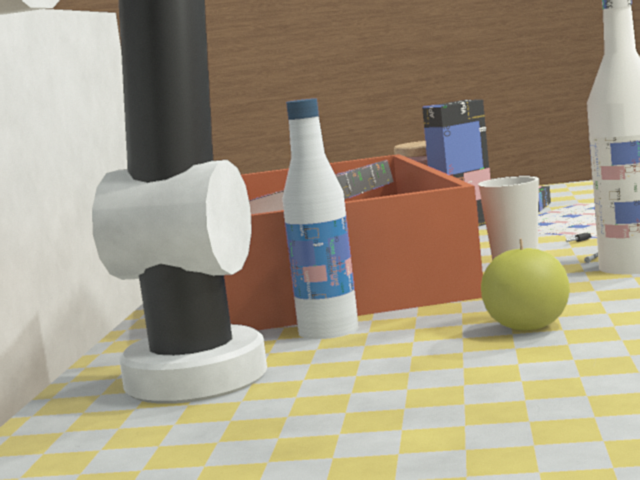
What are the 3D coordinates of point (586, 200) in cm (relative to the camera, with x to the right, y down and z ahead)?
(41.3, -6.1, 167.2)

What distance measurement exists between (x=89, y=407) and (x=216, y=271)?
0.528ft

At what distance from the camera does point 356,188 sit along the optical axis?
4.318 feet

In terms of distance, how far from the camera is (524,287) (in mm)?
964

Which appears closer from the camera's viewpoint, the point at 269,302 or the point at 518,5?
the point at 269,302

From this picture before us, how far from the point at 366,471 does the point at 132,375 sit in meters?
0.281

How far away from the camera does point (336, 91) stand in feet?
12.951

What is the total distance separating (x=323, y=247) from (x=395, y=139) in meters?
3.071

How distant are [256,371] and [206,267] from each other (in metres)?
0.104

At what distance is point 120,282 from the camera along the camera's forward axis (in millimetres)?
1819

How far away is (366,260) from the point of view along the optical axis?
1119 millimetres

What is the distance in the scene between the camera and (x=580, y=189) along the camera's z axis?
70.29 inches

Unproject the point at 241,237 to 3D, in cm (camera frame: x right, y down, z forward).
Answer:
(-6.9, -0.2, 94.7)

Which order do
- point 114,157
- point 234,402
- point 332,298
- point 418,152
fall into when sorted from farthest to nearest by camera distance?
point 114,157
point 418,152
point 332,298
point 234,402

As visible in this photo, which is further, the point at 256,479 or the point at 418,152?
the point at 418,152

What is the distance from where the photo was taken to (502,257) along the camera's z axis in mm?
992

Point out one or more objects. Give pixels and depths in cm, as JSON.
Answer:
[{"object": "bottle", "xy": [317, 232], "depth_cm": 103.6}]

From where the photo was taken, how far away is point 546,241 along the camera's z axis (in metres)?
1.396
